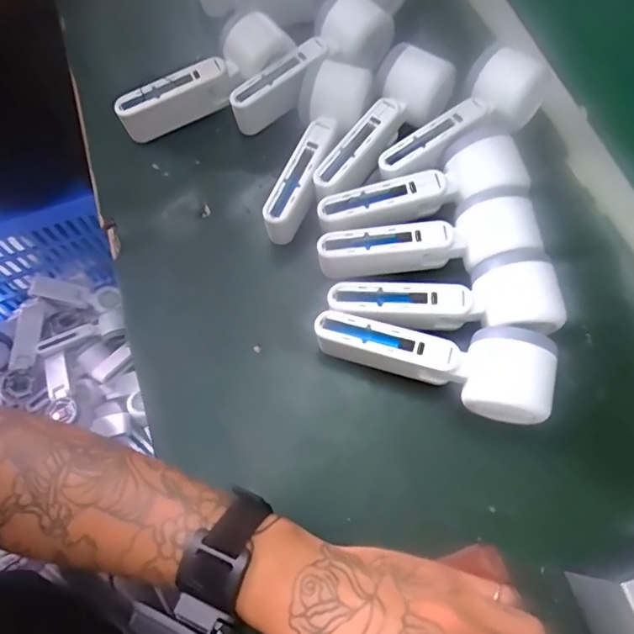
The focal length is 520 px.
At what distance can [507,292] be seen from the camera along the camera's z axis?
14.69 inches

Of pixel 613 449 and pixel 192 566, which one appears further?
pixel 613 449

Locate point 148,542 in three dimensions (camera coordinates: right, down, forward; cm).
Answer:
(-9.4, 12.6, 29.2)

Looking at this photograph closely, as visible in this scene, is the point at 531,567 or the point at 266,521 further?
the point at 531,567

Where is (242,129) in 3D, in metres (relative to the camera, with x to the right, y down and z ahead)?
(-0.066, -0.167, 0.464)

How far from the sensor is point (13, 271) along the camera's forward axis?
901 millimetres

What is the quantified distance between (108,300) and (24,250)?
156mm

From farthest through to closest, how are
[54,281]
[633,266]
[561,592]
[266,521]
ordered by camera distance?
1. [54,281]
2. [633,266]
3. [561,592]
4. [266,521]

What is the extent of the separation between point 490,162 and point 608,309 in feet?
0.478

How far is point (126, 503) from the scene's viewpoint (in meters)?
0.300

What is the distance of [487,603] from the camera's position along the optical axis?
0.273m

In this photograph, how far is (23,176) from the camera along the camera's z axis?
46.49 inches

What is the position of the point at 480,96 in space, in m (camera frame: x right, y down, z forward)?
(0.134, -0.181, 0.427)

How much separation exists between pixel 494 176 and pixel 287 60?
0.673ft

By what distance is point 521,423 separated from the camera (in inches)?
14.06

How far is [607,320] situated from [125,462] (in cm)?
36.1

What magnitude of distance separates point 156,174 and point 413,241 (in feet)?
0.766

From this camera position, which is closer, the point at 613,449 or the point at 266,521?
the point at 266,521

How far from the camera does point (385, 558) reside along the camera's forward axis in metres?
0.294

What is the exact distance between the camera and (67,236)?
880 millimetres

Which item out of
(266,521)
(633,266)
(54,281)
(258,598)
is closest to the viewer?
(258,598)

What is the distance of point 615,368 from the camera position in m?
0.390
